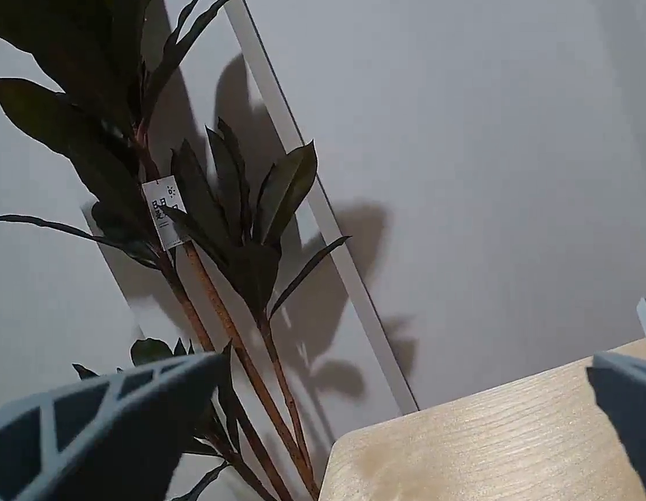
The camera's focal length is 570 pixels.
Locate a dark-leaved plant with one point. (137, 84)
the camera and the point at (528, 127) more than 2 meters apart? Nope.
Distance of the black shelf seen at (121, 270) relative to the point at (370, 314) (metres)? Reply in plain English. I can't see the black shelf here.
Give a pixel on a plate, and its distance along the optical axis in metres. There isn't a plate in this view.
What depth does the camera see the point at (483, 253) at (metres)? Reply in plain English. 1.42 meters from the camera.
